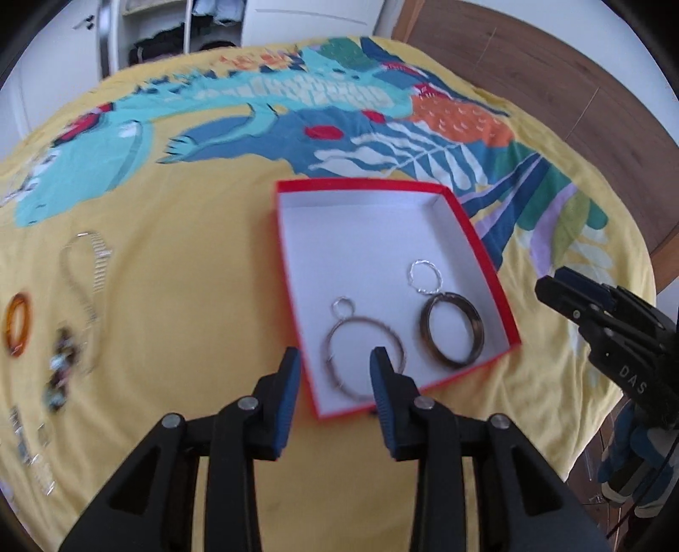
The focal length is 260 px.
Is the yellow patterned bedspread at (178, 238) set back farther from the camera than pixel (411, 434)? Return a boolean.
True
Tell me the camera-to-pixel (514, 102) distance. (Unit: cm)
56.7
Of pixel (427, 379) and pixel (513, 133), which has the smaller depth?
pixel (427, 379)
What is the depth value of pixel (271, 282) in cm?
21.7
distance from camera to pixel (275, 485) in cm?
14.0
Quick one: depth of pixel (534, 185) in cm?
34.9
